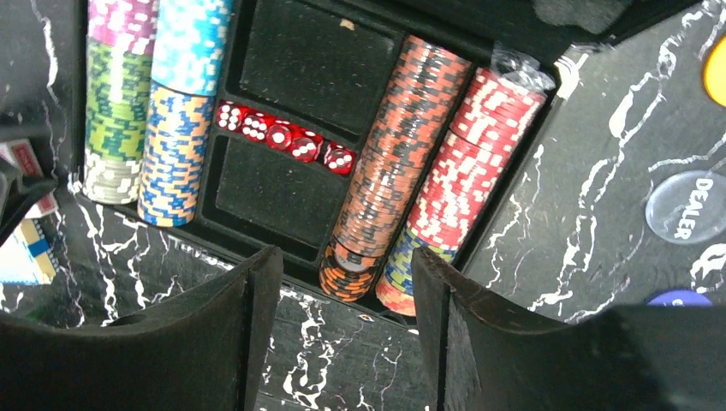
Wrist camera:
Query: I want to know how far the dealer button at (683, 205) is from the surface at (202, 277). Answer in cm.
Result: 37.8 cm
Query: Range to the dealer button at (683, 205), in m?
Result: 0.244 m
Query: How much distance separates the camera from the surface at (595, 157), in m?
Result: 0.244 m
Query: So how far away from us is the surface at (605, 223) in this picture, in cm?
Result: 25.9 cm
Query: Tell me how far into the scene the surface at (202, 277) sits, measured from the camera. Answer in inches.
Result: 13.3 in
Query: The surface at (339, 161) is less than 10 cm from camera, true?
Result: Nope
